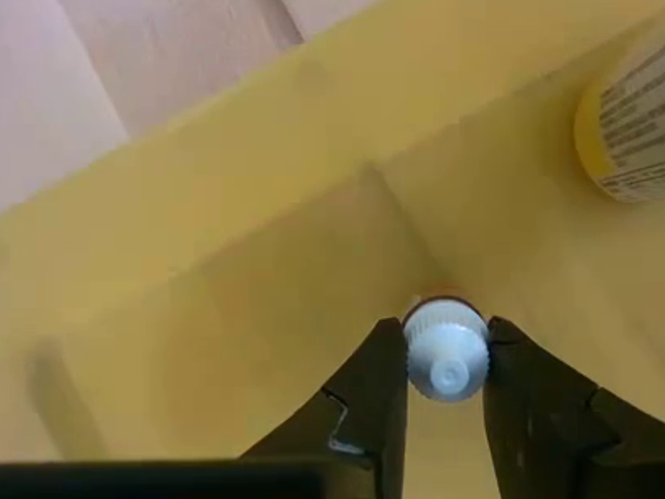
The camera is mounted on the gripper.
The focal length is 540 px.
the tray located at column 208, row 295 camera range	14 centimeters
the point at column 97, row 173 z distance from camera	15 centimeters
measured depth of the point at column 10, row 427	15 centimeters
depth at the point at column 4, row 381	15 centimeters
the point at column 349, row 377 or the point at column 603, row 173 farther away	The point at column 603, row 173
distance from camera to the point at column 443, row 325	10 centimeters
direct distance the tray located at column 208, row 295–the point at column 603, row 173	10 centimeters
